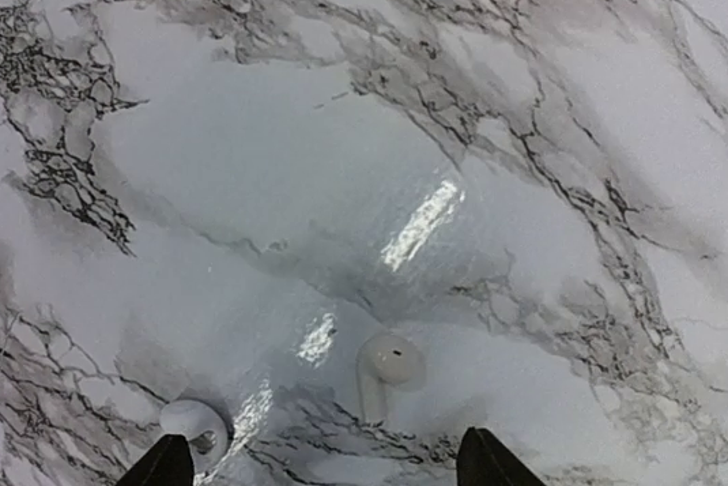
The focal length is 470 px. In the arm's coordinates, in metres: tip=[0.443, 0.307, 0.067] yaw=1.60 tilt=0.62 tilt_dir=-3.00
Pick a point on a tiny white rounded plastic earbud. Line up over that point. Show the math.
Tiny white rounded plastic earbud: at (389, 360)
Going straight down, the gripper lands at: (339, 404)
Gap right in the picture ≈ 0.017 m
Gap up in the picture ≈ 0.015 m
Picture right, in the arm's axes = (cos(yaw), sin(yaw)) = (cos(1.60), sin(1.60)) = (-0.029, 1.000)
Picture up, in the arm's axes = (-sin(yaw), cos(yaw)) = (-1.000, -0.029)
Move = gap right × picture right + gap up × picture up = 0.017 × (-0.029, 1.000) + 0.015 × (-1.000, -0.029) = (-0.015, 0.017) m
New position = tip + move = (0.443, 0.307) + (-0.015, 0.017) = (0.428, 0.324) m
Distance to move = √((-0.015)² + 0.017²) = 0.023 m
Lined up before the move (within 0.02 m)? 0.023 ≥ 0.02, so no
